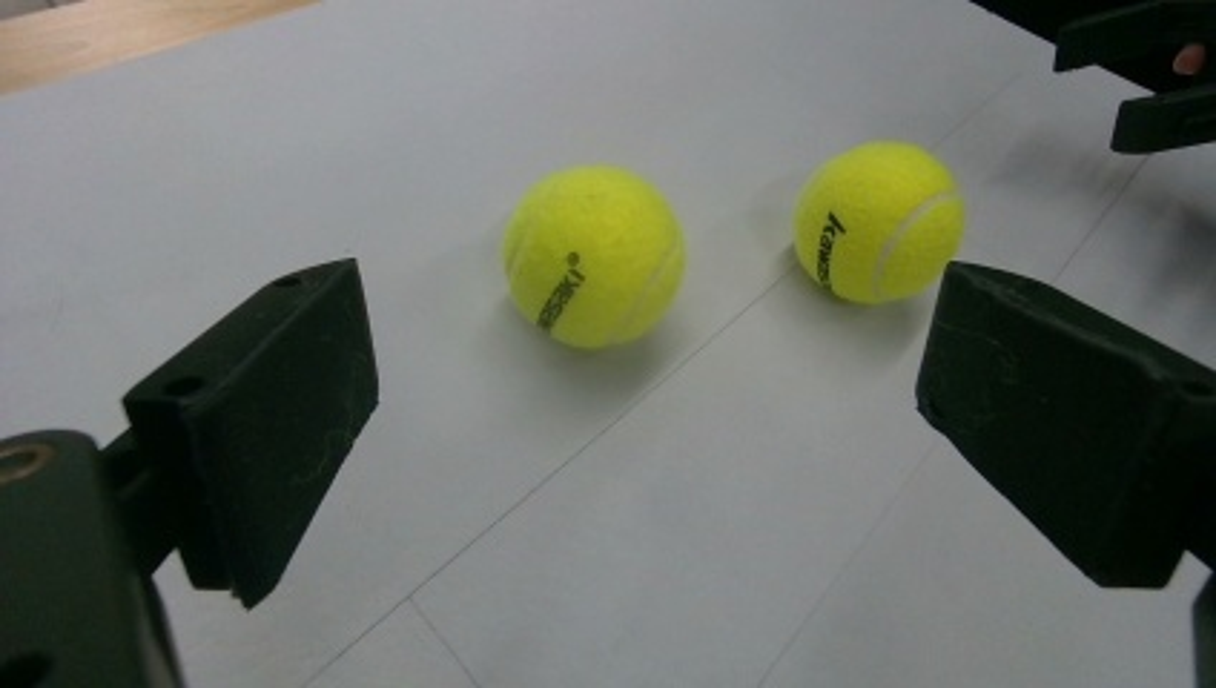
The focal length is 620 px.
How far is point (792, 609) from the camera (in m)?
0.202
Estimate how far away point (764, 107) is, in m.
0.356
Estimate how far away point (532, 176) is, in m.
0.296
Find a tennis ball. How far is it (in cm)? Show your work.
Position in the image: (592, 242)
Opposite edges: (503, 258), (684, 258)
Span in pixels = 684 - 503 = 181 px
Real span ≈ 6.3 cm
Depth = focal length * real span / span in pixels = 620 * 6.3 / 181 = 21.6 cm
